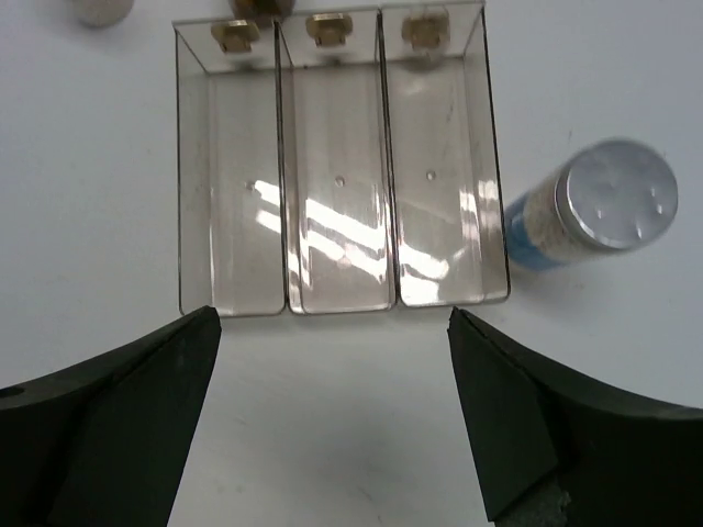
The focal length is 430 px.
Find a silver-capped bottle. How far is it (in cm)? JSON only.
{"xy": [609, 202], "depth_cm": 21.7}
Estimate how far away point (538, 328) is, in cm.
35.8
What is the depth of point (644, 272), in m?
0.360
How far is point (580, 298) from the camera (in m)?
0.360
